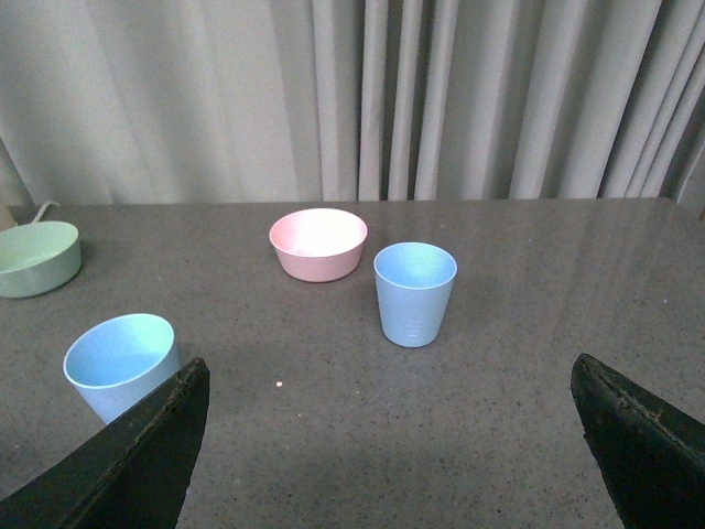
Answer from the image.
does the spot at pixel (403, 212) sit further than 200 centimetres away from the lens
no

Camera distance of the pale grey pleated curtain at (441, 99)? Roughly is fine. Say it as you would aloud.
sixty-one centimetres

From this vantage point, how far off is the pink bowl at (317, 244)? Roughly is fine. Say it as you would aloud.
fifty-nine centimetres

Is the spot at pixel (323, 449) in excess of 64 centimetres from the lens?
no

